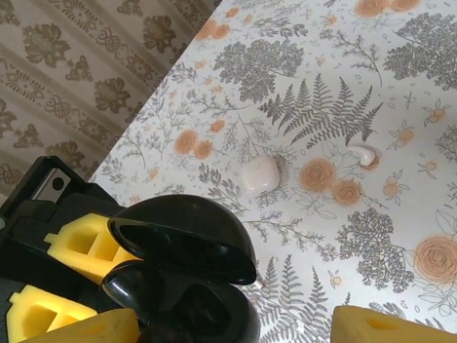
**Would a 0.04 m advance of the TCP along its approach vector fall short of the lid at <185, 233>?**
no

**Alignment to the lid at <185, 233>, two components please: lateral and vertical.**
left by 0.013 m; up by 0.017 m

